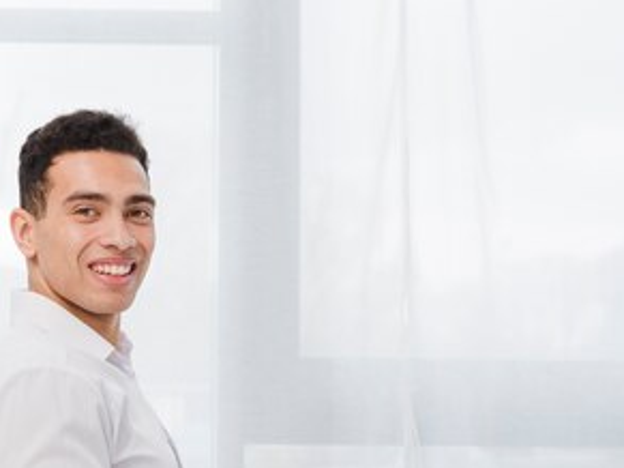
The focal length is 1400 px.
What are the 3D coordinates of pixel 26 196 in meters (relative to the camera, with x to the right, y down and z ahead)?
(-0.35, -0.05, 1.69)

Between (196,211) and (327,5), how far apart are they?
0.47m

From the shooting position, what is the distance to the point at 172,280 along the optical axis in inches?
104

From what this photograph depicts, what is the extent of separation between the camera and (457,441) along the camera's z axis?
8.81ft

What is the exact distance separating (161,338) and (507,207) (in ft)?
2.34

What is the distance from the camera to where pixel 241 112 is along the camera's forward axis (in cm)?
269

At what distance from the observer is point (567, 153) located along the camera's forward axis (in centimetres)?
279

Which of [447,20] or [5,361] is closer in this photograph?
[5,361]

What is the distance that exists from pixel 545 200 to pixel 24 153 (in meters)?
1.34

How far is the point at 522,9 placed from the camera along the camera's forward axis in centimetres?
281

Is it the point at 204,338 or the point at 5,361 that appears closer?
the point at 5,361

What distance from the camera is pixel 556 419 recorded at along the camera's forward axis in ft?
8.96

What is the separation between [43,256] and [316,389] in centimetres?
107

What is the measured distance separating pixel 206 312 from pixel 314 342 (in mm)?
210

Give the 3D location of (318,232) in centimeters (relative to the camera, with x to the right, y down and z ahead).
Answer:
(1, 0, 267)

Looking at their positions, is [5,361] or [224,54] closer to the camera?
[5,361]

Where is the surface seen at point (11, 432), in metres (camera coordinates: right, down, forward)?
(-0.31, 0.20, 1.43)

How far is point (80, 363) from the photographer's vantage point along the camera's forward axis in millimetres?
1543

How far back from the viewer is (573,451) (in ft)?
8.97

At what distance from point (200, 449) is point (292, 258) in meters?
0.40

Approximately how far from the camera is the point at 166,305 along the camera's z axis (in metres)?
2.64
